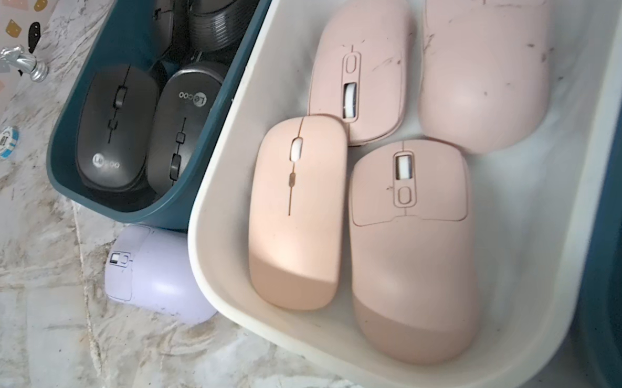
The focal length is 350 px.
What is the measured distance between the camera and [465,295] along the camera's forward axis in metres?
0.177

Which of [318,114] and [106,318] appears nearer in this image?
[318,114]

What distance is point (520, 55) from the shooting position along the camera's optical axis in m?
0.203

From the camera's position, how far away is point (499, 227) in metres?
0.206

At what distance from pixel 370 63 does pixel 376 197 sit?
79mm

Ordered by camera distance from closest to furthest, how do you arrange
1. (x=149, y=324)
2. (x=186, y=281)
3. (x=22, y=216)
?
(x=186, y=281), (x=149, y=324), (x=22, y=216)

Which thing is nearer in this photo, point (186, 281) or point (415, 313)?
point (415, 313)

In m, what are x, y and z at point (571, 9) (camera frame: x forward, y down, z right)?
(0.229, -0.087, 0.129)

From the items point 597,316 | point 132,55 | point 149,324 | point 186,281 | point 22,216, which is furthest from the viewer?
point 22,216

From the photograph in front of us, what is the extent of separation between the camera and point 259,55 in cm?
21.6

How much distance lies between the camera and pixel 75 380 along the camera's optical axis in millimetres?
244

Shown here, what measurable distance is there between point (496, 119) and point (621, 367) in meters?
0.117

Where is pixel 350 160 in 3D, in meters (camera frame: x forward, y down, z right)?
(0.235, -0.019, 0.022)

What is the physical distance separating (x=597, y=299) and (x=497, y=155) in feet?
0.334

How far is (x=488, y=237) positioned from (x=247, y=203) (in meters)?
0.131

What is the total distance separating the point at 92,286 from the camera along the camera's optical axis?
10.76 inches

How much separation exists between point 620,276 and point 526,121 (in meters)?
0.076

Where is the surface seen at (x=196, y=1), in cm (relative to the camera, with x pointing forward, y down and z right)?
(25.9, -13.2, -8.6)

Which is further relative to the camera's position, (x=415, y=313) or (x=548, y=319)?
(x=415, y=313)

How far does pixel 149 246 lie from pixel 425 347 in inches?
6.87

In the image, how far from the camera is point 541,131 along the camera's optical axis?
0.216m

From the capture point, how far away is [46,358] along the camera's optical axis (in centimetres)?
26.0

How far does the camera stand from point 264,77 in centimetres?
22.3
